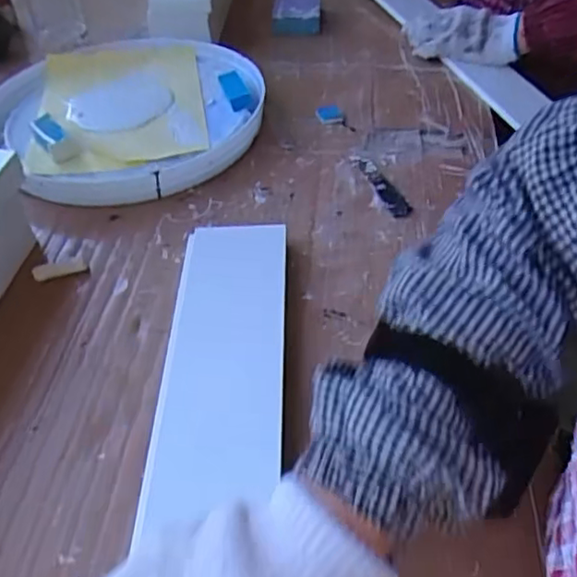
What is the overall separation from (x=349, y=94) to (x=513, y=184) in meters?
0.479

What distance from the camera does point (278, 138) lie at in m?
0.693

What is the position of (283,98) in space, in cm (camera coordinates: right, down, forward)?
(-0.6, -24.9, 80.0)

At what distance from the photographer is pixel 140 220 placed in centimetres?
60.0

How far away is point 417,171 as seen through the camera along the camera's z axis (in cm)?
63.7

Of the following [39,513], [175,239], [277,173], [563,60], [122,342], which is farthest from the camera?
[563,60]

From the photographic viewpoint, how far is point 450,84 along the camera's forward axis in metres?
0.799

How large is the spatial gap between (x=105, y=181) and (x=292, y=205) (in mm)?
183

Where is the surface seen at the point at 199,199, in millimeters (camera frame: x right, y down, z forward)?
(-88, -88, 616)

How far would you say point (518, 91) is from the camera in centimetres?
78.6

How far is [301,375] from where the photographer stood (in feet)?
1.654

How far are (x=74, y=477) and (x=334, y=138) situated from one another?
0.438m

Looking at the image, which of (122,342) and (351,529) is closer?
(351,529)

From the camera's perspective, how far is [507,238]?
1.023 feet

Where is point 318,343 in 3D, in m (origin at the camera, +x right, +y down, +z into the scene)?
(0.024, 0.044, 0.495)

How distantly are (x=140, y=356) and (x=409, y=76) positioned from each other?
544 millimetres

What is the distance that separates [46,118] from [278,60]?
326 millimetres

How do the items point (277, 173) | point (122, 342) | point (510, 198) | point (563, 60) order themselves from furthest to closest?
1. point (563, 60)
2. point (277, 173)
3. point (122, 342)
4. point (510, 198)

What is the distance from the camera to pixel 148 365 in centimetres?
47.4

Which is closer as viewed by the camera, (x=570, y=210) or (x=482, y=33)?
(x=570, y=210)

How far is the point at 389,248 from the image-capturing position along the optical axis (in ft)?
1.808

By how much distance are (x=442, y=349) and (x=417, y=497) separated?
7.3 cm

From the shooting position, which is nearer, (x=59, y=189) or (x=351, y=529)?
(x=351, y=529)
